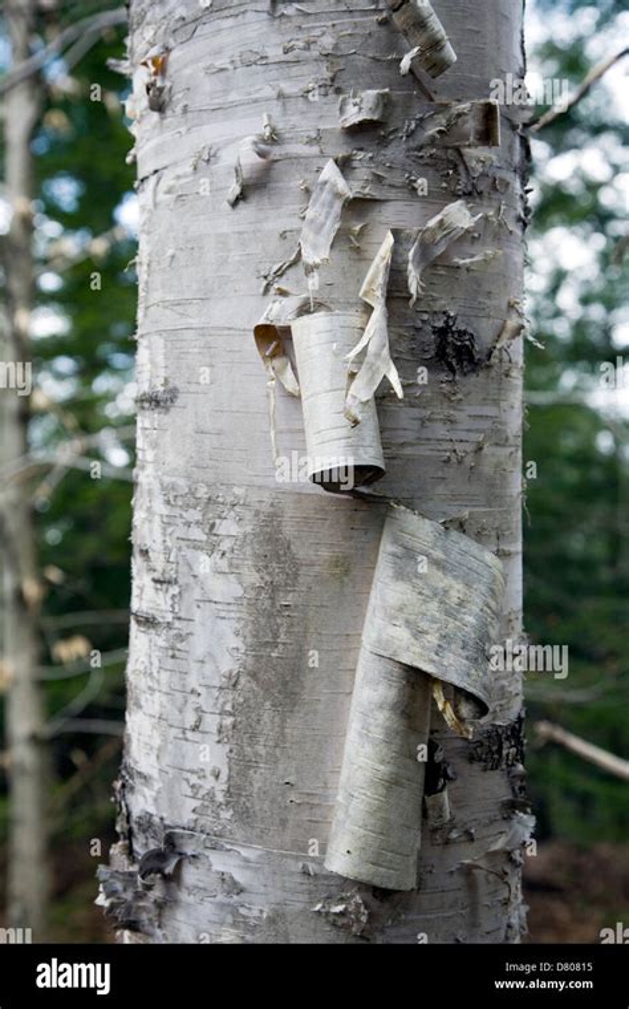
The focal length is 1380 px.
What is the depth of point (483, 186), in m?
0.991
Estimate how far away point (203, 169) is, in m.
0.988
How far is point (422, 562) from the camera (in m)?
0.923
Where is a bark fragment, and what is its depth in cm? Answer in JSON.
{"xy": [397, 688], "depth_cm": 91.7}
